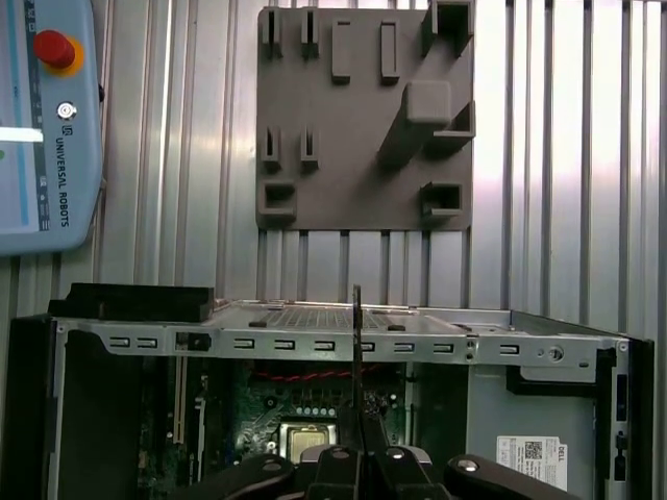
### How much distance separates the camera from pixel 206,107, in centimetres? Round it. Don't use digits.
forty centimetres

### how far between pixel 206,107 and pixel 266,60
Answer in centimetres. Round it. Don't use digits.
seven centimetres

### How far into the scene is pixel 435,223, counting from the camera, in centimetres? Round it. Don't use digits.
forty centimetres

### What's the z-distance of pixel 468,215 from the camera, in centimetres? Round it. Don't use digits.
forty centimetres

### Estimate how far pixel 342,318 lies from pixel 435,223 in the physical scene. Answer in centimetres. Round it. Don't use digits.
fifteen centimetres

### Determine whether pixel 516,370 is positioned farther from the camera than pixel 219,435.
no

